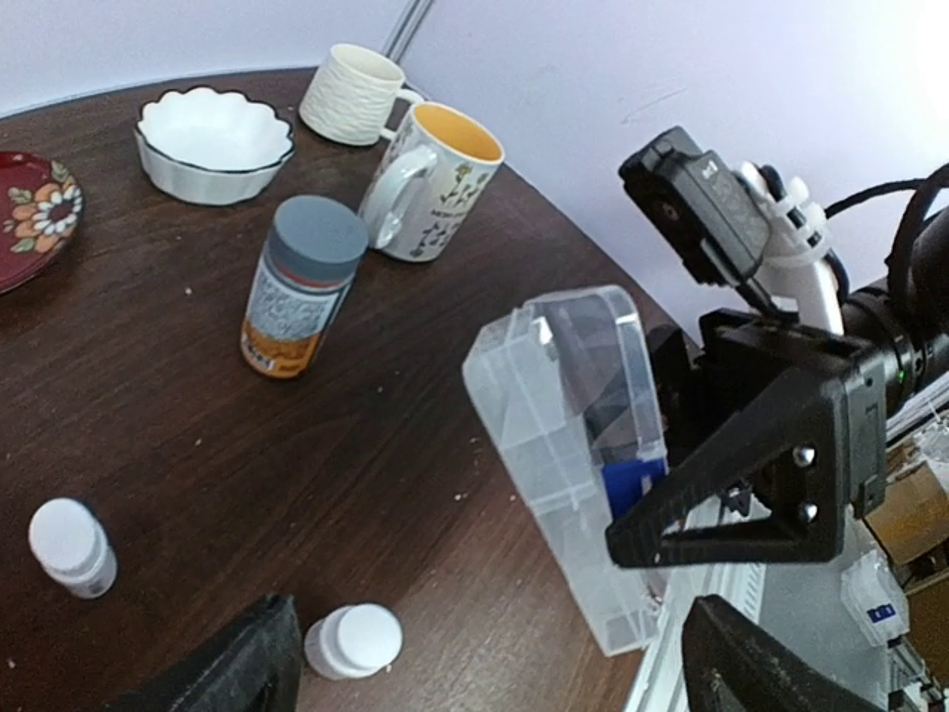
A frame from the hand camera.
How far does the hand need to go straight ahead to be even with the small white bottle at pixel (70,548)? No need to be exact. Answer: 3cm.
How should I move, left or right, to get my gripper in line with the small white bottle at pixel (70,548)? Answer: Left.
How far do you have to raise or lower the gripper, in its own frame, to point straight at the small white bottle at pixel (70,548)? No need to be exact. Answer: 3cm down.
